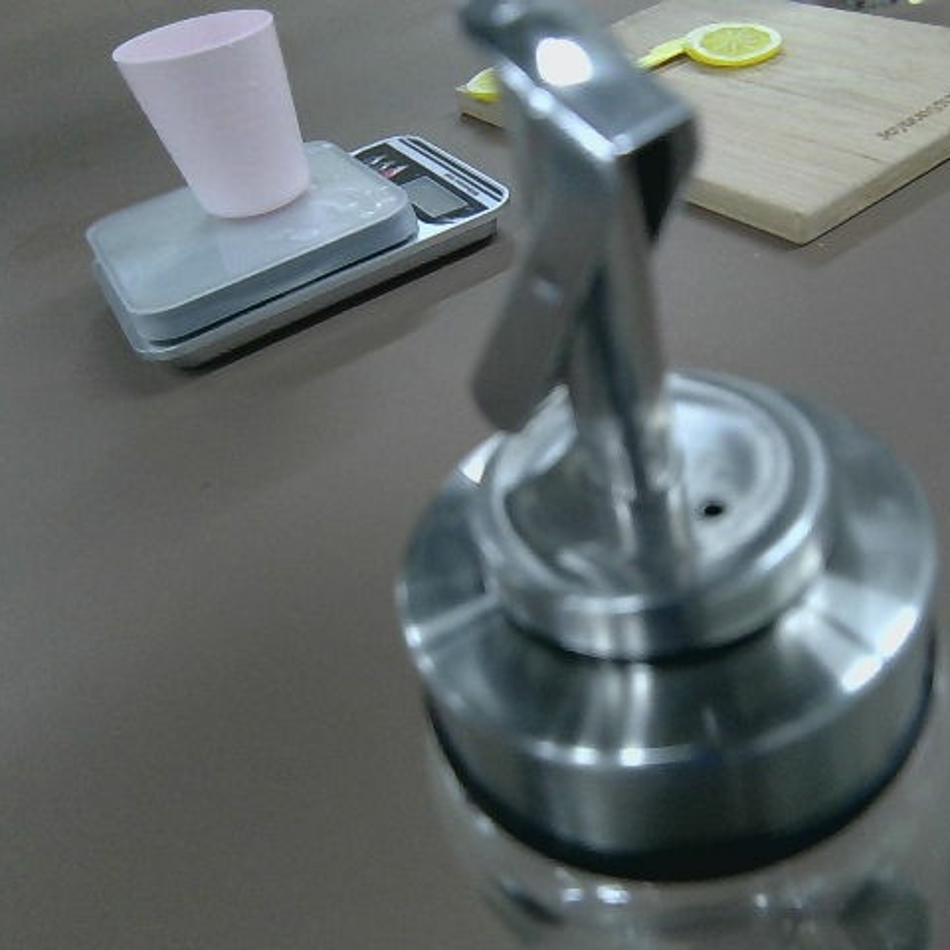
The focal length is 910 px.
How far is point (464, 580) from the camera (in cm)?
8.4
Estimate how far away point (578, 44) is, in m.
0.063
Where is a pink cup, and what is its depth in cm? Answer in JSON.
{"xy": [208, 84], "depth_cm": 41.9}
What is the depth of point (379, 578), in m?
0.322
